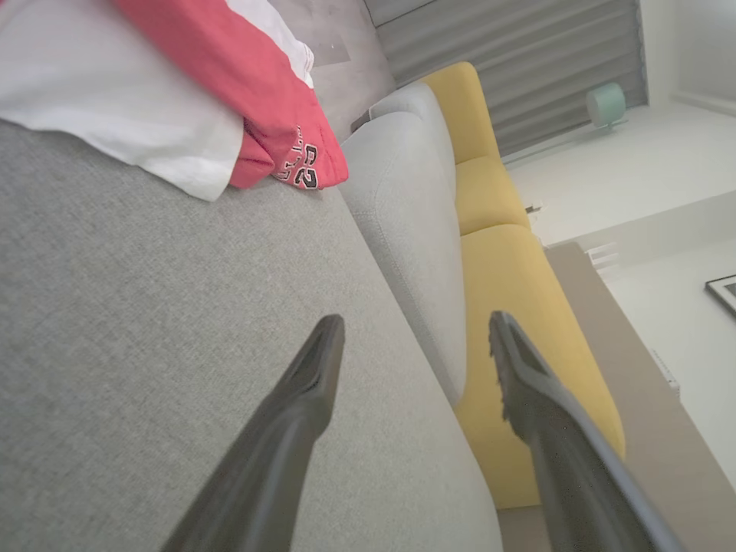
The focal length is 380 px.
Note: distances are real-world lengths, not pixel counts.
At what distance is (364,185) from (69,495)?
0.65 m

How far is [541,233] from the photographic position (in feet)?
6.91

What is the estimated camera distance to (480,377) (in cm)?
96.8

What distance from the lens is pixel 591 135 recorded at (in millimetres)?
3112

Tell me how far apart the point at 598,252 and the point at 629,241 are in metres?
0.17

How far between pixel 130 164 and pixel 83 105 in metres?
0.03

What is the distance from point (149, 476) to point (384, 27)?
152.68 inches

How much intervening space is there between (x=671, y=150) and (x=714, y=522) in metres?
2.42

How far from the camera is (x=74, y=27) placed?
15.1 cm

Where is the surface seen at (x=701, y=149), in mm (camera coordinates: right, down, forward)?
(2093, -808, 2106)

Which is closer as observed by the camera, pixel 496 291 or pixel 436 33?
pixel 496 291

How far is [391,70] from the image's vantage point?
3465 mm

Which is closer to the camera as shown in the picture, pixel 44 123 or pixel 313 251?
pixel 44 123

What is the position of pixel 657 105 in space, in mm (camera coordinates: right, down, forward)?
(2623, -1570, 3114)

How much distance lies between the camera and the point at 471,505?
0.50 m

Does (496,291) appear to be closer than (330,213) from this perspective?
No

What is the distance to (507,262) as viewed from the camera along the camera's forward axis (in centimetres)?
141.0

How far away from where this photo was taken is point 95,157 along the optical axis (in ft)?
0.56

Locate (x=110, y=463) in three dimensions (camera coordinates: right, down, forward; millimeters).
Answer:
(-92, 67, 139)

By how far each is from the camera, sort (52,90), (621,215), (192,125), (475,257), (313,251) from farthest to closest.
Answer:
(621,215) > (475,257) > (313,251) > (192,125) > (52,90)

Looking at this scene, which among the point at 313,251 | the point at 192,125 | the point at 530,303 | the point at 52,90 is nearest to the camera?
the point at 52,90

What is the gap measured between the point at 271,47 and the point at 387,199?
492 millimetres

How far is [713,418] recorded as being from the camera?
44.76 inches
